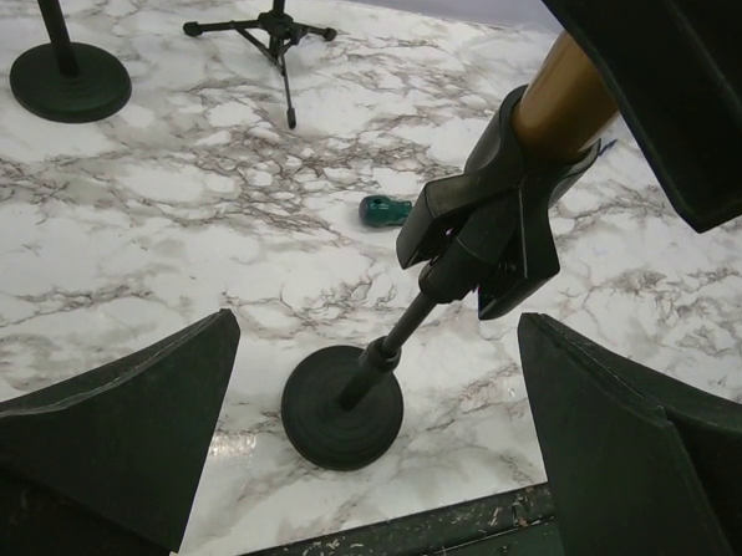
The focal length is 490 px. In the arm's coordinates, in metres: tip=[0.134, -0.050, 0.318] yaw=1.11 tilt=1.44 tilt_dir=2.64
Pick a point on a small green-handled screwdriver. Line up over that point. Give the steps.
Small green-handled screwdriver: at (380, 213)
Going straight down, the gripper lands at: (284, 475)
Offset right in the image ≈ 0.066 m
Offset up in the image ≈ 0.263 m
Image right, in the arm's axes = (cos(yaw), sin(yaw)) = (cos(1.11), sin(1.11)) = (0.445, 0.896)
Image up, in the arm's axes = (-sin(yaw), cos(yaw)) = (-0.896, 0.445)
Move = offset right * image right + offset up * image up = 0.066 * (0.445, 0.896) + 0.263 * (-0.896, 0.445) = (-0.206, 0.176) m
New position = tip + move = (0.134, -0.050) + (-0.206, 0.176) = (-0.072, 0.126) m
Distance to move = sqrt((-0.206)^2 + 0.176^2) = 0.271 m
Lined up before moving (within 0.02 m)? 0.271 >= 0.02, so no
